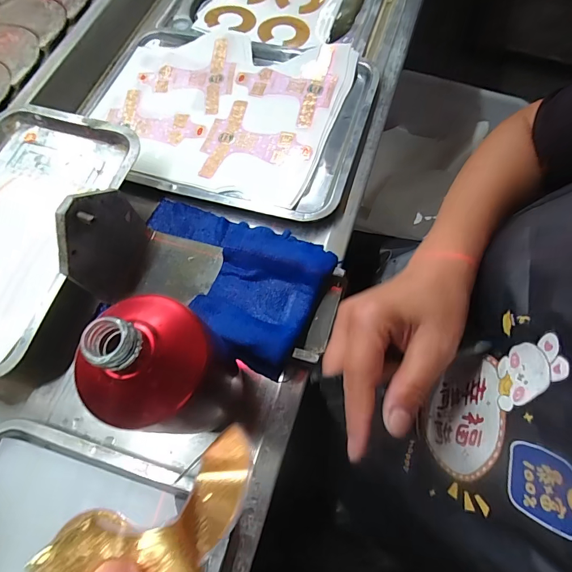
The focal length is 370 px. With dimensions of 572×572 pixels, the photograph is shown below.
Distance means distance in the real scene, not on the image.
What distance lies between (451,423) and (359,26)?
58.8cm

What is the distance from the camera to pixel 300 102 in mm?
506

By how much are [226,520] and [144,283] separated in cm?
29.7

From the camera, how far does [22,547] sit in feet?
1.021

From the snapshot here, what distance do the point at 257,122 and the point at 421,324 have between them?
38.5 cm

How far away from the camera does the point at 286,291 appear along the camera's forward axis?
0.376 m

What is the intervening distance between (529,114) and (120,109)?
0.510m

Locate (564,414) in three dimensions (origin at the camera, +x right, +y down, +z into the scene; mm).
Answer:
(140, 64, 186)

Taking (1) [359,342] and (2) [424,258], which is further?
(2) [424,258]

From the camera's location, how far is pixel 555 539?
18.3cm

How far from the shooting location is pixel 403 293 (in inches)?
9.46

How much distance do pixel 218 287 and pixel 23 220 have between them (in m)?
0.239

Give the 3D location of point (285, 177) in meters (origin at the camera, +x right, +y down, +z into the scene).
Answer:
(-0.001, -0.136, 0.457)

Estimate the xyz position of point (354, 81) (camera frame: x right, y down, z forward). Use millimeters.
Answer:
(95, -286, 513)

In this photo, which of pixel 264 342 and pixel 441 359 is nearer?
pixel 441 359

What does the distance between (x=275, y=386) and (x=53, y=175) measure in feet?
1.178

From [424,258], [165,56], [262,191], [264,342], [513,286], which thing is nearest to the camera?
[513,286]

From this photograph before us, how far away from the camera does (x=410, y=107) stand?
1.202 metres

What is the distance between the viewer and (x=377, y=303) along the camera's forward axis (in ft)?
0.755

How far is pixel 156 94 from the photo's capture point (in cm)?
54.0

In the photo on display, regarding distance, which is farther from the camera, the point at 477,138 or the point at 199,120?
the point at 477,138

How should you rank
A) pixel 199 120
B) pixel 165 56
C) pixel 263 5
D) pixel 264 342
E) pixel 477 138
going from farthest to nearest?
pixel 477 138
pixel 263 5
pixel 165 56
pixel 199 120
pixel 264 342

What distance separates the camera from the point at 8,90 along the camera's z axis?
522mm
